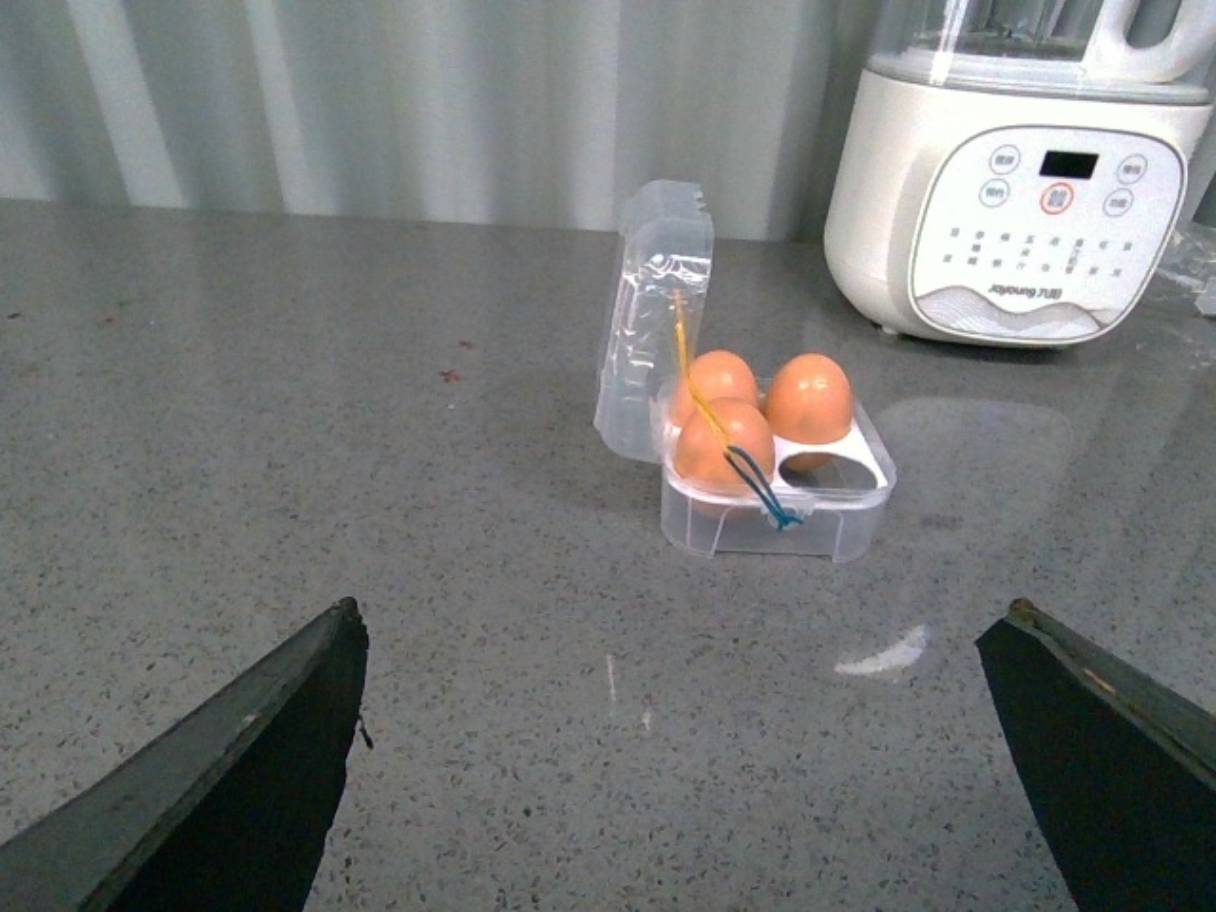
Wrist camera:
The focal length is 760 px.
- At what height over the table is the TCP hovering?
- 0.136 m
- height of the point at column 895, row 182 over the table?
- 0.110 m
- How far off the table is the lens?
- 0.208 m
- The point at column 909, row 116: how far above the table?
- 0.149 m
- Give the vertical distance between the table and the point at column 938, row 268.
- 0.066 m
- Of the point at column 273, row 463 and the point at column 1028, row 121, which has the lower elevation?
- The point at column 273, row 463
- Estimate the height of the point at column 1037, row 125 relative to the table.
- 0.153 m
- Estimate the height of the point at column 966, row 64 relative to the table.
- 0.179 m
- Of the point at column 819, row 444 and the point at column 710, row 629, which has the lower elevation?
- The point at column 710, row 629
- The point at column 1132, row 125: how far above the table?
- 0.156 m
